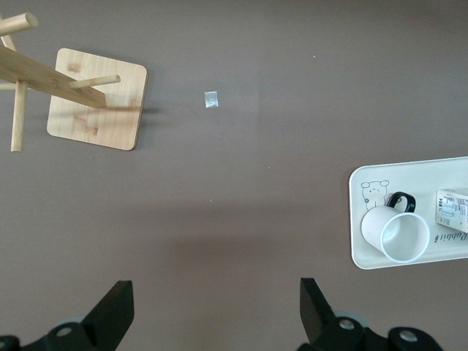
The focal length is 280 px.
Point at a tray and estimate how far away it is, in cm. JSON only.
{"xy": [420, 178], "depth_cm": 58.4}
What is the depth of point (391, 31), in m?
0.547
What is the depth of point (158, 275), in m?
0.571
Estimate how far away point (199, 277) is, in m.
0.577
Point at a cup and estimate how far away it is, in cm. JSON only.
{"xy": [398, 233], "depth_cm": 59.2}
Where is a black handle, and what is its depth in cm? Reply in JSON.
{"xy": [410, 200], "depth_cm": 52.6}
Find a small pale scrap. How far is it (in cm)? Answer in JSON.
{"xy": [210, 95], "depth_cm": 53.7}
